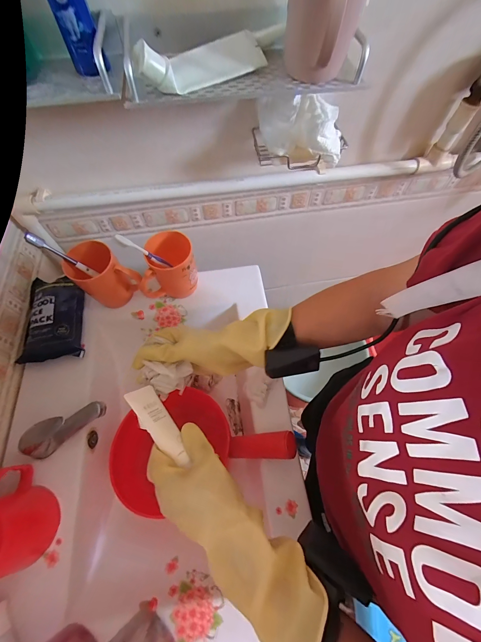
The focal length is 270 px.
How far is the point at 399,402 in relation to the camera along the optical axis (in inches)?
8.41

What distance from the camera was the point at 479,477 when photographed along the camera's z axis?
0.166 m

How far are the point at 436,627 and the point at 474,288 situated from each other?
21.6cm

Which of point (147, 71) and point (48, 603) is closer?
point (147, 71)

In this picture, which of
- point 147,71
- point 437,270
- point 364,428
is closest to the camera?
point 437,270

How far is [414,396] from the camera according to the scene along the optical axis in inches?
8.03

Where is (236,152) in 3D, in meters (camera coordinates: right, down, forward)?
(-0.008, -0.313, 0.496)

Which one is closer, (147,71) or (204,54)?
(147,71)

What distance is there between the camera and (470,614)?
0.448 feet

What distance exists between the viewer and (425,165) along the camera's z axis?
0.551 meters

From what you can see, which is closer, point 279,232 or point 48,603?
point 48,603

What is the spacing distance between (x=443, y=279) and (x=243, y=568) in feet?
1.014

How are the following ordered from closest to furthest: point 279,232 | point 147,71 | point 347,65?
point 147,71
point 347,65
point 279,232

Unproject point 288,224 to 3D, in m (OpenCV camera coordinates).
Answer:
(0.118, -0.240, 0.662)

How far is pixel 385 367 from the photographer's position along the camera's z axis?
0.238 m

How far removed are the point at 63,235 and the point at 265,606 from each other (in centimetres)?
69.5

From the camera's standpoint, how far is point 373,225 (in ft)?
2.304

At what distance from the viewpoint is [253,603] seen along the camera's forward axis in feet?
0.755

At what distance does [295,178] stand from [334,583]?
1.945 ft

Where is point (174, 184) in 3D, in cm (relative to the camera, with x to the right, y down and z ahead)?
(-12.5, -26.0, 50.8)

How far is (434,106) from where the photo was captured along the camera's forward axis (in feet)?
1.584

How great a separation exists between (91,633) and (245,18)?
81.7cm

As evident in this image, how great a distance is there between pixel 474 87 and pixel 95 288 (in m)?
0.727
